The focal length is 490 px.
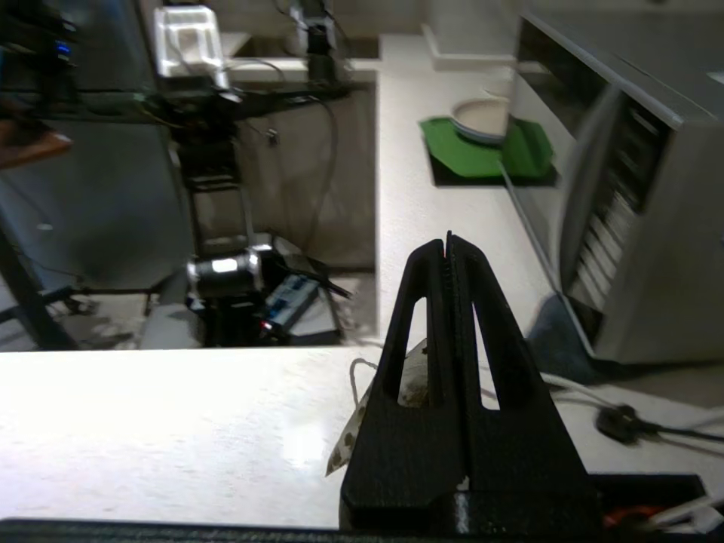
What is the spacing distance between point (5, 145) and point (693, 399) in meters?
1.351

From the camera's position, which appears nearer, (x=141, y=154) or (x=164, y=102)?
(x=164, y=102)

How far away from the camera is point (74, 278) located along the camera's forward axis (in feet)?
5.906

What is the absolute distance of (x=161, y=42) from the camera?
1199 millimetres

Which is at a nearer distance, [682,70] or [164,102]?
[682,70]

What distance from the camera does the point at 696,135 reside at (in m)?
0.330

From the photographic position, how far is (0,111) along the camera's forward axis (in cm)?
124.0

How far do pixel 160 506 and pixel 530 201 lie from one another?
598 mm

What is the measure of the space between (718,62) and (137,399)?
697 mm

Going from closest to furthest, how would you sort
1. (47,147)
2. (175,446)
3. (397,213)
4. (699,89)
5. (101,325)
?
(699,89) < (175,446) < (397,213) < (47,147) < (101,325)

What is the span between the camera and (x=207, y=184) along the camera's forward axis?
4.166ft

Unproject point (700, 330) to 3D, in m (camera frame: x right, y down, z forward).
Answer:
(0.327, 0.057, 0.438)

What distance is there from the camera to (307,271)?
1.678 metres

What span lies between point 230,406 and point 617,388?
0.412 metres

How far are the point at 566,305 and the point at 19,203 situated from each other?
1659 mm

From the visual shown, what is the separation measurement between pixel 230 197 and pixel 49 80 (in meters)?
0.512

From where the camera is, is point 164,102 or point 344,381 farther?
point 164,102

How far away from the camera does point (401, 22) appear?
1.745 metres

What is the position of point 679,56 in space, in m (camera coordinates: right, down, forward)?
(0.335, -0.228, 0.483)

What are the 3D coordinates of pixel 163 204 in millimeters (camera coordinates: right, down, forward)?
(-616, -210, 1571)

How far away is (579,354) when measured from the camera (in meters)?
0.511

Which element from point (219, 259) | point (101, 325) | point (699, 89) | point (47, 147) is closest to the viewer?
point (699, 89)

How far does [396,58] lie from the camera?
59.76 inches
